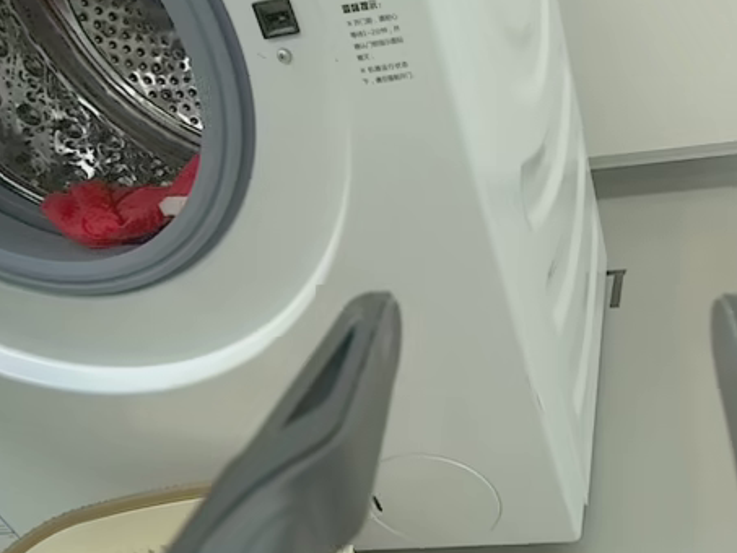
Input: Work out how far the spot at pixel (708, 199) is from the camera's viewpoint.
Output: 105.1 cm.
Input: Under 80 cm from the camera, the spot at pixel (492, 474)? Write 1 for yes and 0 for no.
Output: 1
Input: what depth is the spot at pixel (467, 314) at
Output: Approximately 52.1 cm.
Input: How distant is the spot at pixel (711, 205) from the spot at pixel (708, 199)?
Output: About 2.1 cm apart.
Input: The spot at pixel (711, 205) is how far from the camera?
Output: Approximately 103.3 cm.
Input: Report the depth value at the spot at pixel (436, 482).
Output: 61.1 cm or so.
